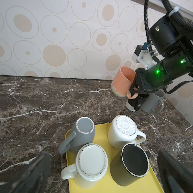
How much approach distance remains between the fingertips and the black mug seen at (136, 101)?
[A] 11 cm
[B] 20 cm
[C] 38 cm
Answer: [C] 38 cm
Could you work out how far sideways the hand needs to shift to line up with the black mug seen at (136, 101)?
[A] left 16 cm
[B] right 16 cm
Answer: [B] right 16 cm
